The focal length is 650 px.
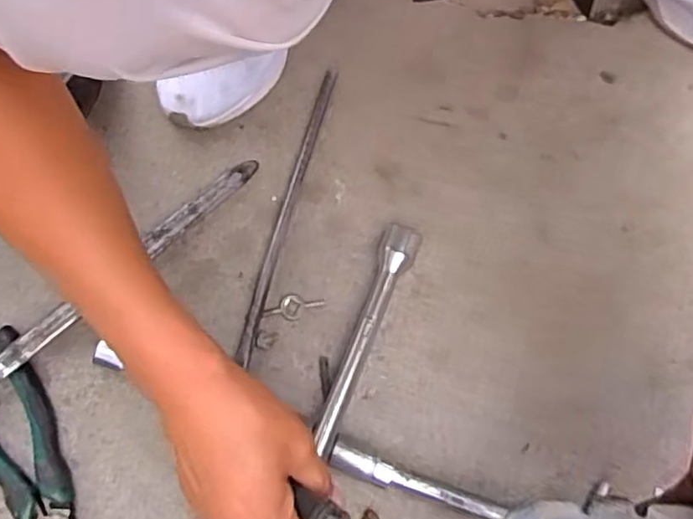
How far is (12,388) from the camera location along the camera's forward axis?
1.527ft

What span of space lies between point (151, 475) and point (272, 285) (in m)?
0.162

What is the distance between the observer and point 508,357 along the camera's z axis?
0.516 m

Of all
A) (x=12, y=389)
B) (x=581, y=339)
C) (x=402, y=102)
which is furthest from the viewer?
(x=402, y=102)

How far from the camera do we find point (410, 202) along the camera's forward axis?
21.40 inches

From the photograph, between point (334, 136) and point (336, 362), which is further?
point (334, 136)

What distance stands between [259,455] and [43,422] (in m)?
0.198

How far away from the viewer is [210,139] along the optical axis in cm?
55.1

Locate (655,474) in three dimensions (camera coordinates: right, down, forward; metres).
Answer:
(0.212, 0.147, 0.496)

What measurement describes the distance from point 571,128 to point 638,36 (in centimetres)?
11.9

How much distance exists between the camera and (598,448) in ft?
1.637

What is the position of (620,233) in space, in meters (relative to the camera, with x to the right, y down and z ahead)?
(0.218, -0.023, 0.552)

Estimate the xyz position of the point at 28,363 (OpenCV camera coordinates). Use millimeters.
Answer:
(-235, 76, 465)

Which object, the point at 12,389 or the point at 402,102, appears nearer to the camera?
the point at 12,389

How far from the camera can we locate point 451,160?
56.2cm

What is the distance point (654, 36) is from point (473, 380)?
364 mm

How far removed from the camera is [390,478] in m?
0.458

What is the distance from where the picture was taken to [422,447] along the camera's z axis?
49.1 centimetres

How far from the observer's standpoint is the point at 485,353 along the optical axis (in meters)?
0.516

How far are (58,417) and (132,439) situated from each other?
0.189 ft

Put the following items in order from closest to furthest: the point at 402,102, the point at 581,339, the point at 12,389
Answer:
the point at 12,389
the point at 581,339
the point at 402,102

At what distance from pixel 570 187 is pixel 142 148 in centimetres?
36.6

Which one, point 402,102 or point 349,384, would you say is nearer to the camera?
point 349,384
